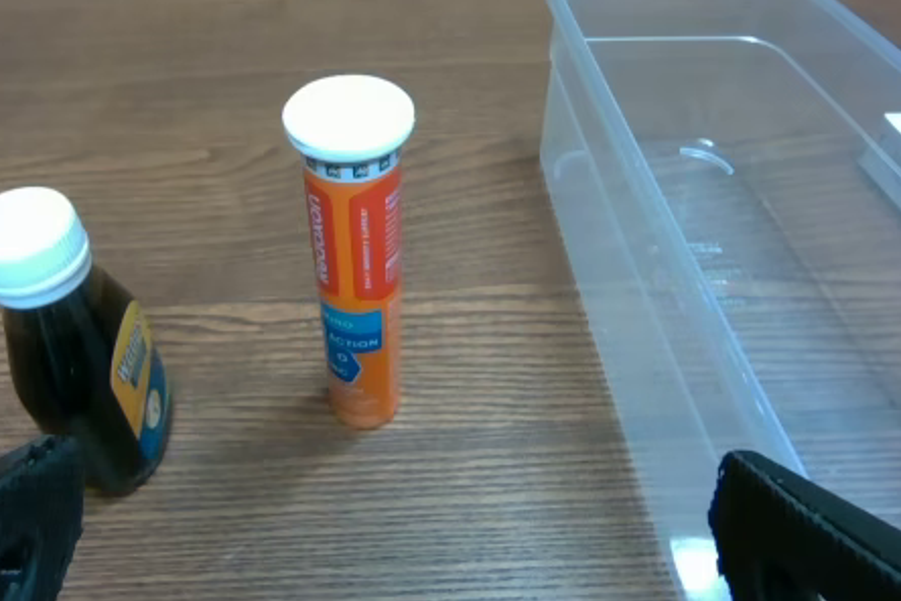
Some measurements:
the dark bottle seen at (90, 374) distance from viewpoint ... 7.7 in
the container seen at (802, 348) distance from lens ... 11.1 in
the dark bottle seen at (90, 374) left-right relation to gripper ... left
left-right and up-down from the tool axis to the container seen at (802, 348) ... right: 6.9 in / down: 3.6 in
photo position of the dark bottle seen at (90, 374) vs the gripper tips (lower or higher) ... higher
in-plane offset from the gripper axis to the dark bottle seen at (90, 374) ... left: 3.6 in / down: 1.9 in
